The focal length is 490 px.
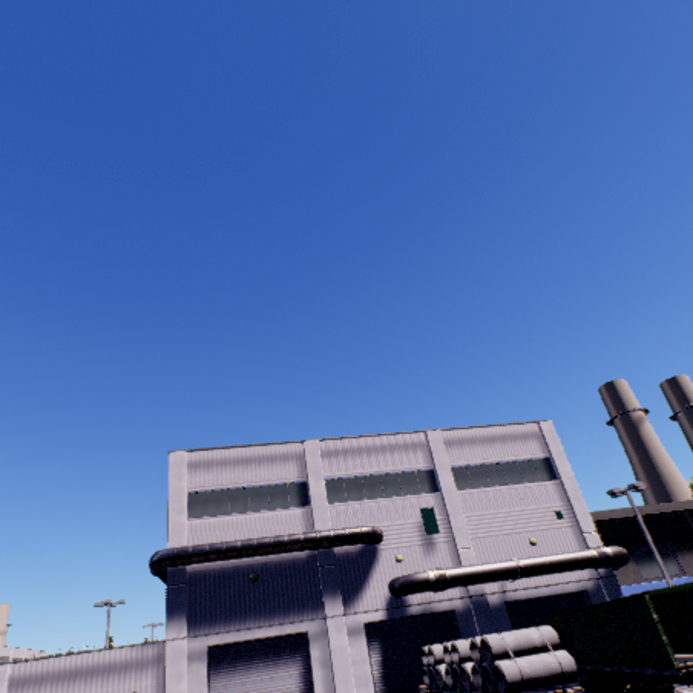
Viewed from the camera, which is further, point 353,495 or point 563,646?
point 353,495

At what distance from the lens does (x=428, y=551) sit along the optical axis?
27383 mm

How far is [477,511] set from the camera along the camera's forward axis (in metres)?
29.3

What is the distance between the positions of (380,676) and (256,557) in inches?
341

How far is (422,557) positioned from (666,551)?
86.8ft

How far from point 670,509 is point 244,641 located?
37.3m

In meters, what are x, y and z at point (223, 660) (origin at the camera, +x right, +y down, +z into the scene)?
(-6.16, 15.81, 22.88)

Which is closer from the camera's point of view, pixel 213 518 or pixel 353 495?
pixel 213 518

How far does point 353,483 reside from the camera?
29148mm

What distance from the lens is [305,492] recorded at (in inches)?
1116

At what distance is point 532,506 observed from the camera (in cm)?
2999

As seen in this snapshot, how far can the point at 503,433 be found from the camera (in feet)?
107

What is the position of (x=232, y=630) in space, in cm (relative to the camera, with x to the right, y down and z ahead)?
(-576, 1448, 2322)

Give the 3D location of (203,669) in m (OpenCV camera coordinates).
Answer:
(-6.99, 15.89, 22.27)

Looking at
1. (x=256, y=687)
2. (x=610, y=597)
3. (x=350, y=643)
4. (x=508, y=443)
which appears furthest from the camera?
(x=508, y=443)

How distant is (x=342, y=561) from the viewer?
26.3 metres

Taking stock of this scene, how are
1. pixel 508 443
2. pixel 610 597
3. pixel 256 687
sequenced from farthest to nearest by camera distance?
pixel 508 443
pixel 610 597
pixel 256 687

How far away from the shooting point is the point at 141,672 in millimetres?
21795

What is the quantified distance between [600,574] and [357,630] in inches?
571

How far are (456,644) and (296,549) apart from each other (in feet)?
34.5

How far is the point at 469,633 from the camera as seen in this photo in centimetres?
2518

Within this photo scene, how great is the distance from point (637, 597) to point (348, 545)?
46.6 ft
